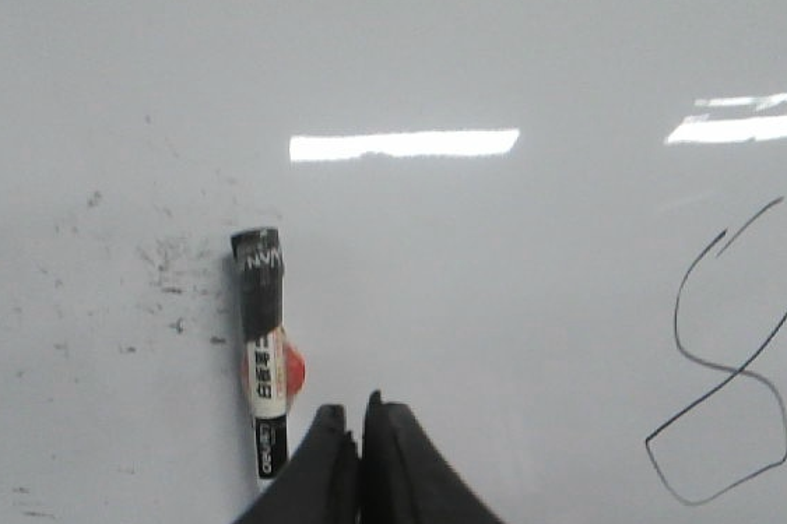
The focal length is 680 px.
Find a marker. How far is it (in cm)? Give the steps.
Pixel: (256, 246)
Edges: (245, 358), (284, 354)
Size in the image = √((284 - 245)² + (358 - 354)²) = 39 px
Real size ≈ 1.7 cm
Distance from the camera = focal length · real size / size in the image = 680 · 1.7 / 39 = 29.6 cm
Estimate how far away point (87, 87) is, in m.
0.296
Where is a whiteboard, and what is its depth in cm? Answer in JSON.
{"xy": [109, 132], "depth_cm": 30.0}
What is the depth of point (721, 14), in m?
0.332
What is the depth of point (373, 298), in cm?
33.0
